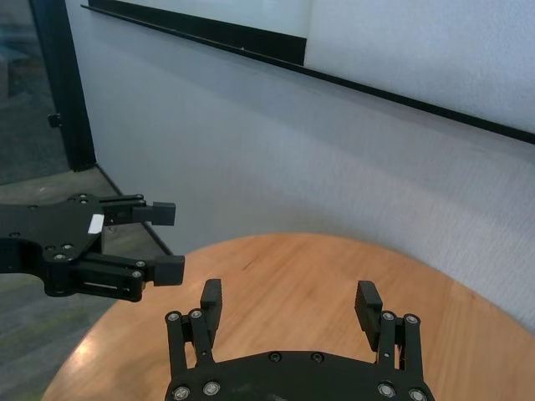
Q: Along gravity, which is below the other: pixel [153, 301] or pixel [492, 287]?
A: Pixel [153, 301]
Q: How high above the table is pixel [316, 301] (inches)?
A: 0.0 inches
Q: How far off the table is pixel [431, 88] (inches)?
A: 10.5 inches
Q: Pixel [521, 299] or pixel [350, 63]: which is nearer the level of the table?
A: Pixel [521, 299]
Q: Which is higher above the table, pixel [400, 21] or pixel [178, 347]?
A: Pixel [400, 21]
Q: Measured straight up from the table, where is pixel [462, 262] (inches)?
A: 1.4 inches
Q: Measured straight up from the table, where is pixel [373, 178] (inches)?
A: 3.8 inches
